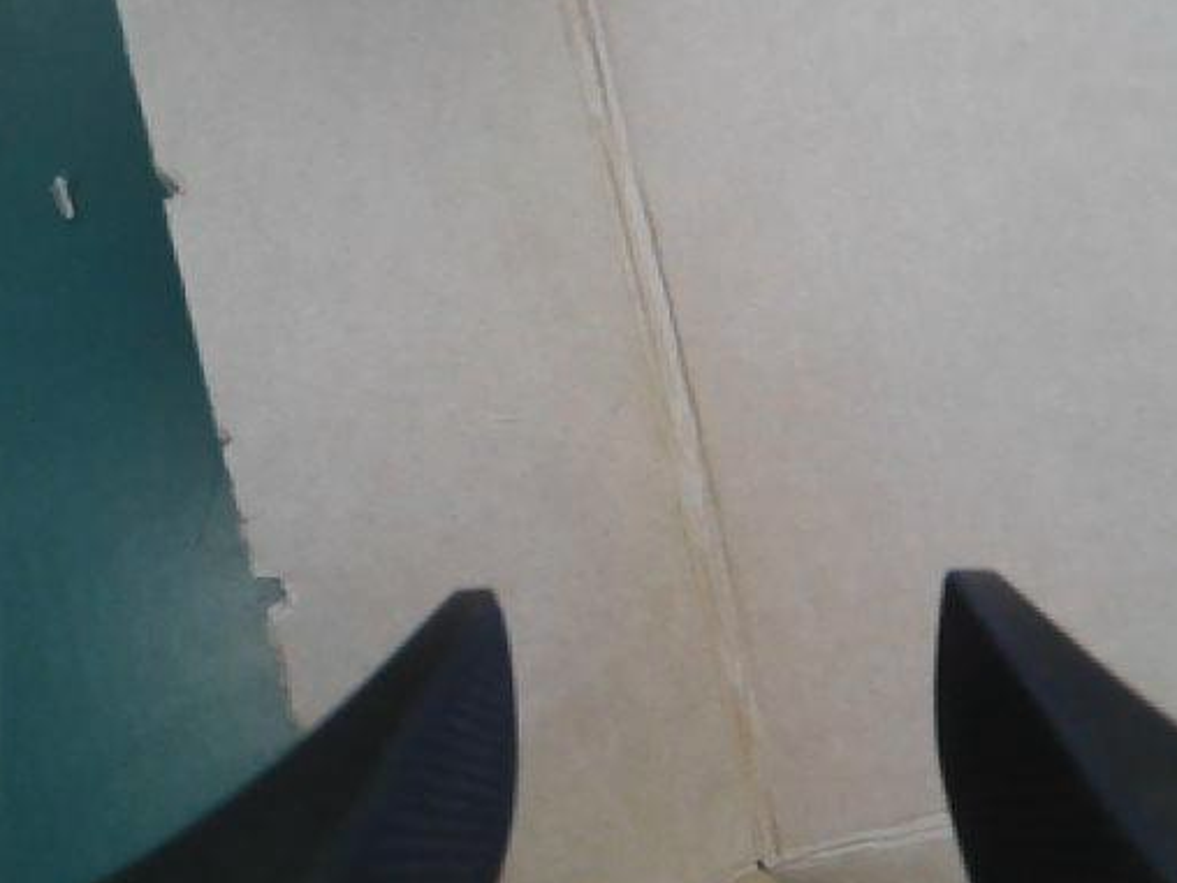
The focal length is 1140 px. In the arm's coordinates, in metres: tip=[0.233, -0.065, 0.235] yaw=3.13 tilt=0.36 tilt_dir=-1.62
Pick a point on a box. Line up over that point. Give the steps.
Box: at (999, 258)
Spot straight below the gripper: (708, 492)
Gap right in the picture ≈ 0.074 m
Gap up in the picture ≈ 0.056 m
Picture right, in the arm's axes = (cos(yaw), sin(yaw)) = (cos(3.13), sin(3.13)) = (-1.000, 0.012)
Picture up, in the arm's axes = (-sin(yaw), cos(yaw)) = (-0.012, -1.000)
Move = gap right × picture right + gap up × picture up = 0.074 × (-1.000, 0.012) + 0.056 × (-0.012, -1.000) = (-0.075, -0.055) m
Goal = tip + move = (0.233, -0.065) + (-0.075, -0.055) = (0.158, -0.120) m
Length of the move = √((-0.075)² + (-0.055)²) = 0.093 m
Lined up already (within 0.02 m)? 0.093 ≥ 0.02, so no
